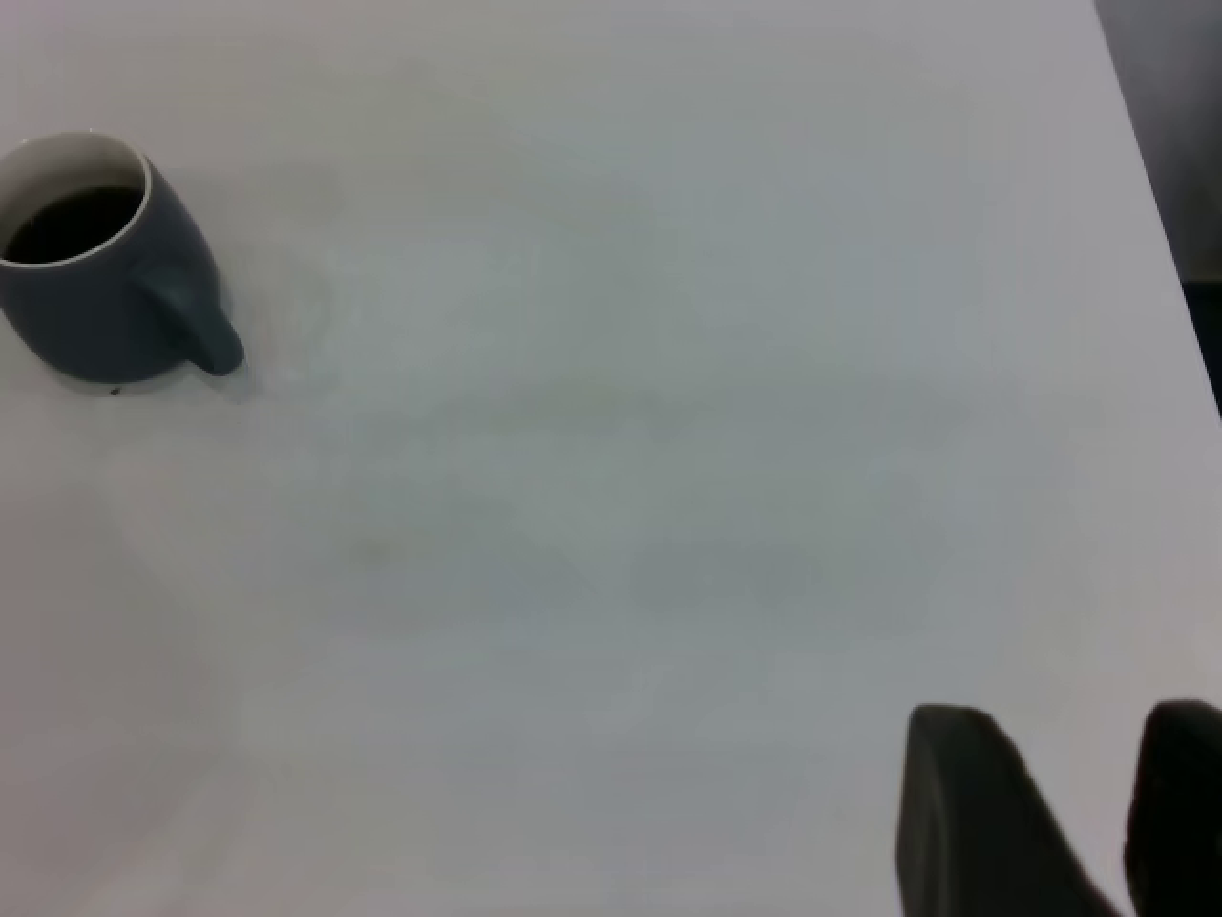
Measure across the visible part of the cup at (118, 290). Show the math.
Actual size ≈ 11.2 cm
Opposite edges: (104, 136), (127, 383)
Apparent size = √((127 - 104)² + (383 - 136)²) = 248 px
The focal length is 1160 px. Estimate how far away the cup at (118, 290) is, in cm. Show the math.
Distance = focal length · actual size / apparent size = 1160 · 11.2 / 248 = 52.4 cm
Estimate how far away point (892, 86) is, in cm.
66.4
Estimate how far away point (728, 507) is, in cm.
52.9
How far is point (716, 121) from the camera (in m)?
0.649
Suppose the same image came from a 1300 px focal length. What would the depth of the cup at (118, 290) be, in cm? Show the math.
Distance = focal length · actual size / apparent size = 1300 · 11.2 / 248 = 58.7 cm
